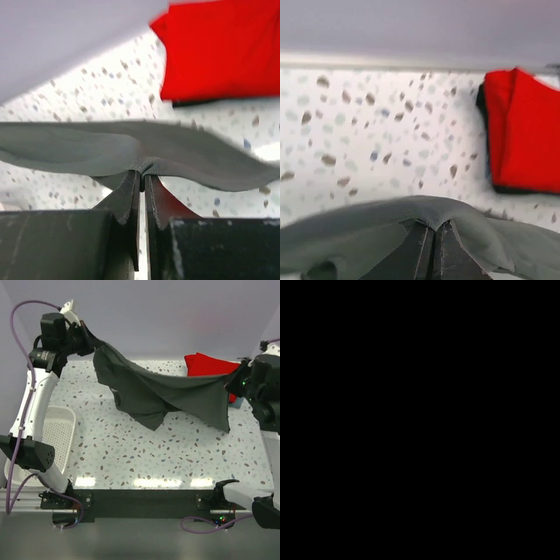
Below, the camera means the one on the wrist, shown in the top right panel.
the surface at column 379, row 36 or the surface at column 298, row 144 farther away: surface at column 379, row 36
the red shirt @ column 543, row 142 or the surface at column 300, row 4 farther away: red shirt @ column 543, row 142
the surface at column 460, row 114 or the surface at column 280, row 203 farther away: surface at column 460, row 114
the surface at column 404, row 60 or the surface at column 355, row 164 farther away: surface at column 404, row 60
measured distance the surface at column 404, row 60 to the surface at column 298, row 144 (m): 0.255
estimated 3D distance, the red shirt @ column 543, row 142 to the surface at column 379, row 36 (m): 0.337
